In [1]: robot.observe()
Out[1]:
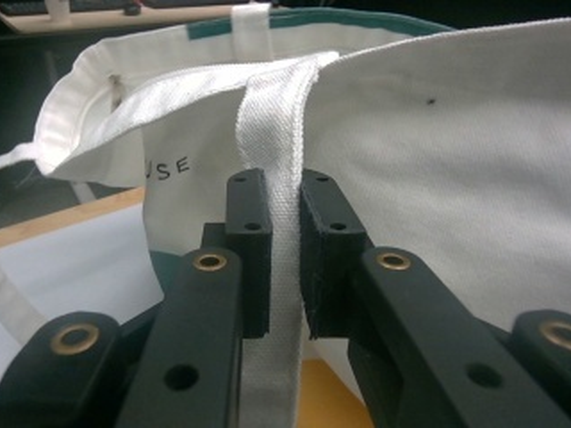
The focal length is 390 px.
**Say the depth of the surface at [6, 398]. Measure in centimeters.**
approx. 4.7 centimetres

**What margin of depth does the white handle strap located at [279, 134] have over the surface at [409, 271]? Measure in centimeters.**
approx. 3.1 centimetres

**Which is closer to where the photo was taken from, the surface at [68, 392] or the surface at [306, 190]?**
the surface at [68, 392]

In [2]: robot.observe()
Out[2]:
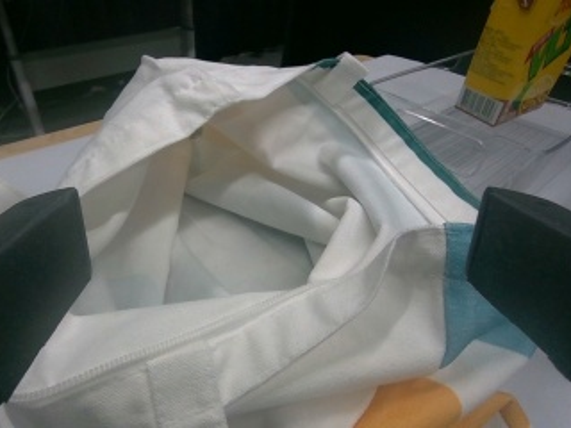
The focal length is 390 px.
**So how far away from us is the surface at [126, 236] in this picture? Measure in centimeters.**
approx. 23.8 centimetres

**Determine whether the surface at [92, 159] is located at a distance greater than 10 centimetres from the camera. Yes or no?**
yes

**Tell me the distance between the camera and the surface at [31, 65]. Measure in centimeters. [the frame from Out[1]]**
approx. 138.7 centimetres

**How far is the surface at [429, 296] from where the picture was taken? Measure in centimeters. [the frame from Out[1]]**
approx. 6.9 centimetres

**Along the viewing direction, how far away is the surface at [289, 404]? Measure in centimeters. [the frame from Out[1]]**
approx. 10.8 centimetres

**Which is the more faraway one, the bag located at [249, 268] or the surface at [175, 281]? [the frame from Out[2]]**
the bag located at [249, 268]

